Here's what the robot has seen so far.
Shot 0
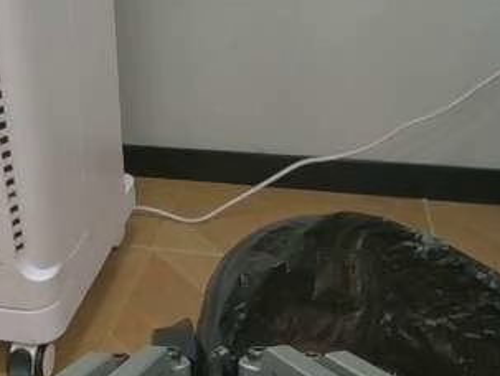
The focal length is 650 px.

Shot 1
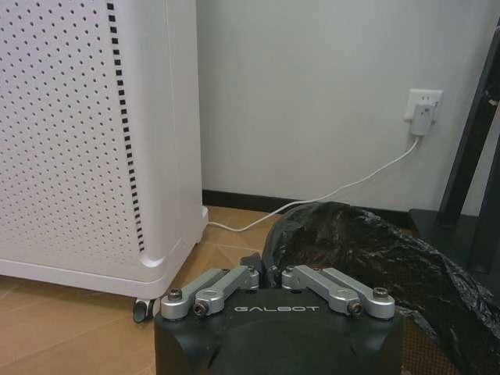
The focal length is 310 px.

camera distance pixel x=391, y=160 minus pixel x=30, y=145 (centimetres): 42
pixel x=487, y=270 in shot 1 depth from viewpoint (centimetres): 66
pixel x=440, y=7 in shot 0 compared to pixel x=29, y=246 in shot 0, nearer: pixel x=29, y=246 in shot 0
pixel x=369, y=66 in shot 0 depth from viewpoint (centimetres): 102
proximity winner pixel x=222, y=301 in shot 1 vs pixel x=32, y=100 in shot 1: pixel x=222, y=301 in shot 1
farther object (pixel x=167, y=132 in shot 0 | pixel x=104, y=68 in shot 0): pixel x=167, y=132 in shot 0
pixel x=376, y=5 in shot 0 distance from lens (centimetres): 98
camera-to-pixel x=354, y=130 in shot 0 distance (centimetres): 107
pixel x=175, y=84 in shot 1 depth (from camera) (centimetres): 57
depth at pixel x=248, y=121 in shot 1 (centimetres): 97
